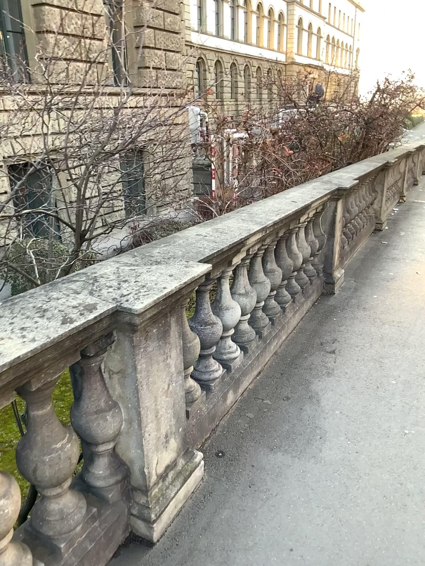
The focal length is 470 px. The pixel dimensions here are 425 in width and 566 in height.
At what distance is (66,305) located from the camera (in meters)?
1.43

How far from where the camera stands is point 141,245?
2.12m

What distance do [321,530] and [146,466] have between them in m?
0.77

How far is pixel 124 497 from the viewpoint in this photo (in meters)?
1.83

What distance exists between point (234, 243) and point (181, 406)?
820 millimetres

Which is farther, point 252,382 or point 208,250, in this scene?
point 252,382

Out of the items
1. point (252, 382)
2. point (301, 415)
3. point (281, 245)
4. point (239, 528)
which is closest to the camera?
point (239, 528)

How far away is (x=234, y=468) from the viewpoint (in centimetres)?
225

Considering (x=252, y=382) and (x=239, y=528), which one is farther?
(x=252, y=382)

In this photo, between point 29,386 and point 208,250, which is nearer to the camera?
point 29,386

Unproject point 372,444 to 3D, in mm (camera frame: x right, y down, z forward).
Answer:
(831, 870, 2432)

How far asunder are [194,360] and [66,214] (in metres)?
0.99

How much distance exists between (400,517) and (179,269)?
1413 millimetres

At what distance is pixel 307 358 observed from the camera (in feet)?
10.9

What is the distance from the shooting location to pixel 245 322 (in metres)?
2.94

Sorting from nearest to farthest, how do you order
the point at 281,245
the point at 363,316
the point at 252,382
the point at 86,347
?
1. the point at 86,347
2. the point at 252,382
3. the point at 281,245
4. the point at 363,316

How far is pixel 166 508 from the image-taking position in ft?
6.32

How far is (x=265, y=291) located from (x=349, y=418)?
968mm

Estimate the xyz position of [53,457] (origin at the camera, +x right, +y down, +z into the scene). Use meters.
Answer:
(-0.51, 0.58, 1.50)

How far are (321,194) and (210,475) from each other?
2425mm

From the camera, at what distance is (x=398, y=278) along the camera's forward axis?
4844 millimetres

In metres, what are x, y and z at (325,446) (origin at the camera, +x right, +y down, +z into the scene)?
(0.59, 0.87, 2.41)

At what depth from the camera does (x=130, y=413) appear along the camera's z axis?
175 centimetres
